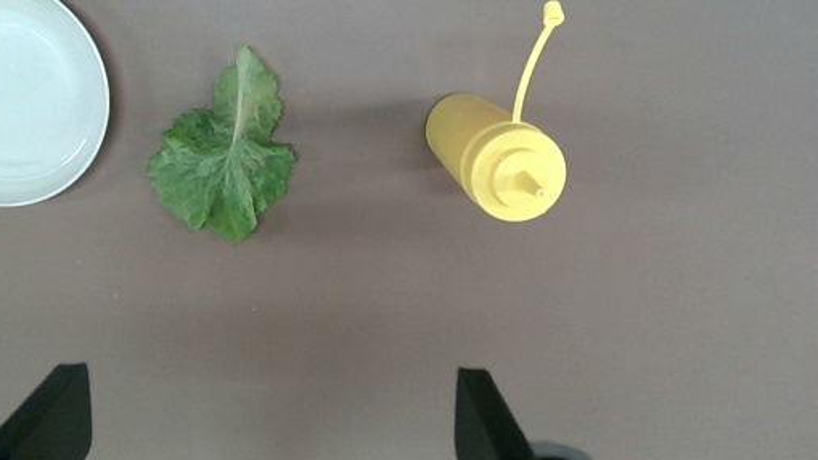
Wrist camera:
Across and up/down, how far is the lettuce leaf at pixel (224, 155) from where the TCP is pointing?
Left by 70 millimetres, up by 17 millimetres.
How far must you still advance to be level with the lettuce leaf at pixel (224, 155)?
386 millimetres.
